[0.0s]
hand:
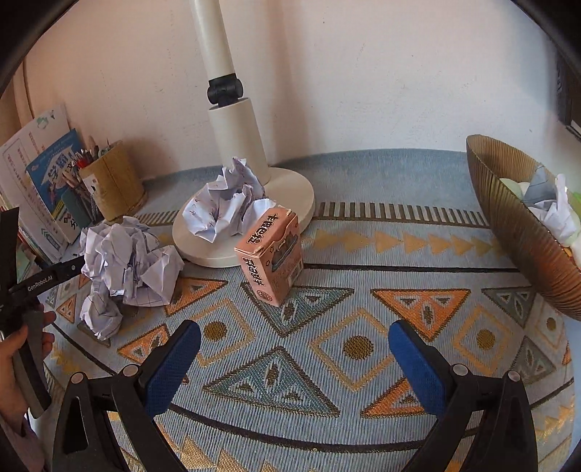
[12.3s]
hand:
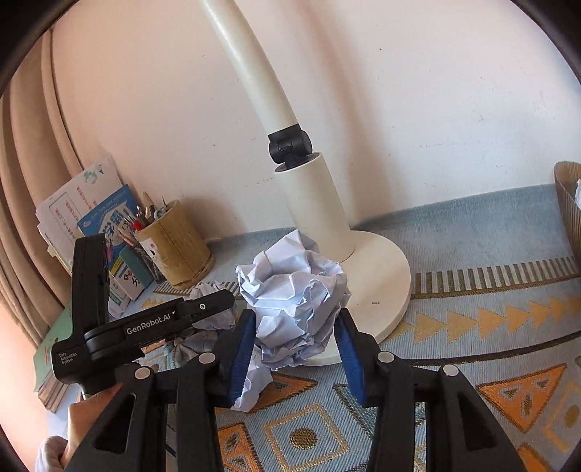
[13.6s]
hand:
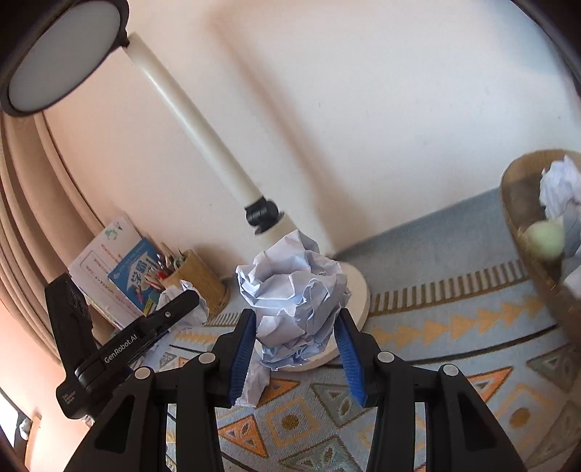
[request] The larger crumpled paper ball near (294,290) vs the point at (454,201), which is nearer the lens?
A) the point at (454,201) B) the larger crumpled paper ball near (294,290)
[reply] B)
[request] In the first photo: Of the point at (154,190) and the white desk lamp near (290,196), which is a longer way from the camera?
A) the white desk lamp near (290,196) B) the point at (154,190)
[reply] B)
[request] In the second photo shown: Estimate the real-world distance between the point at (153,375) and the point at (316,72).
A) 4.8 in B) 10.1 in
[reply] B)
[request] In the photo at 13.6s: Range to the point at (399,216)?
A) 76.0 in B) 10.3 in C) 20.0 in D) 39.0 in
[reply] B)
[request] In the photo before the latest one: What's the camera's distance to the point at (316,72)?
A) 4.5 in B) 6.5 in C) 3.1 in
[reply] B)
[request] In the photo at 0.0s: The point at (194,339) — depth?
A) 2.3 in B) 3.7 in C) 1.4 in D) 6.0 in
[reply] B)
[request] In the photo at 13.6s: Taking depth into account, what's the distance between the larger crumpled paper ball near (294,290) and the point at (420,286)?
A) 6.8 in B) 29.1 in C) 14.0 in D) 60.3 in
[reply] A)
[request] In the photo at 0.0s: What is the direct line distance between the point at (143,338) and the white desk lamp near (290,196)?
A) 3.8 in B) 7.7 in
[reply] B)
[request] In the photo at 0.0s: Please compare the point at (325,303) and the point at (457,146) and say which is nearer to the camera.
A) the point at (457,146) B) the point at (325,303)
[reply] B)
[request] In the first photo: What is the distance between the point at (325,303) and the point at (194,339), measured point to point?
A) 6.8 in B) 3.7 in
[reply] B)
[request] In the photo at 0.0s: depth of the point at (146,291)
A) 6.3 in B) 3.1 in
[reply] A)
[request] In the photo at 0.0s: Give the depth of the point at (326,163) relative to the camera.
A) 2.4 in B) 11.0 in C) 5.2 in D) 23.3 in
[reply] B)
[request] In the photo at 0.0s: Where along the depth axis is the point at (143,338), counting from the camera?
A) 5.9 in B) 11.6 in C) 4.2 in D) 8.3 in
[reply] A)
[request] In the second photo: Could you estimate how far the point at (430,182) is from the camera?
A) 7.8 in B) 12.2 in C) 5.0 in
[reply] A)
